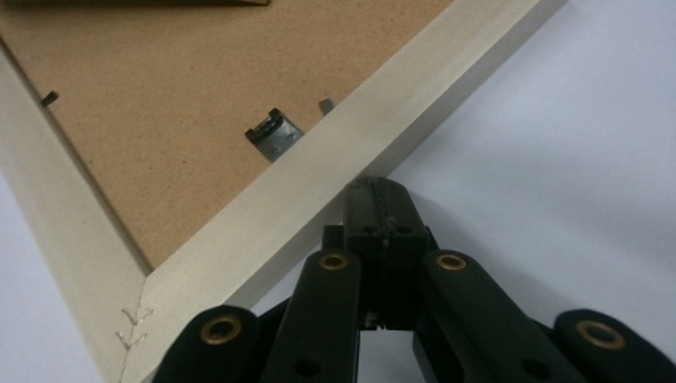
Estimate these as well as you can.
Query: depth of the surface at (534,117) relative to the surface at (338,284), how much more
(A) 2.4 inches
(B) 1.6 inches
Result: (A) 2.4 inches
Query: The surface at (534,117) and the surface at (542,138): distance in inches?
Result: 0.4 inches
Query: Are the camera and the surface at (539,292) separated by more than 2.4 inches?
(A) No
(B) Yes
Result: (B) Yes
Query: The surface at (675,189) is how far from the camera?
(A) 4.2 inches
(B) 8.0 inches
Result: (A) 4.2 inches
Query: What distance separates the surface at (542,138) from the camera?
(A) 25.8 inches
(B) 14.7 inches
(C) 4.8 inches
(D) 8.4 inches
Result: (C) 4.8 inches
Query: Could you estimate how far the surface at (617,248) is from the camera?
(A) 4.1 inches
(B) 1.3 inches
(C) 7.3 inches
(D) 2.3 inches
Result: (A) 4.1 inches
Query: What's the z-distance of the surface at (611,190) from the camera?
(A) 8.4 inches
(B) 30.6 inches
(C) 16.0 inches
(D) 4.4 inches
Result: (D) 4.4 inches
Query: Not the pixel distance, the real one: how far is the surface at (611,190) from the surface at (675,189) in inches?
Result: 0.7 inches
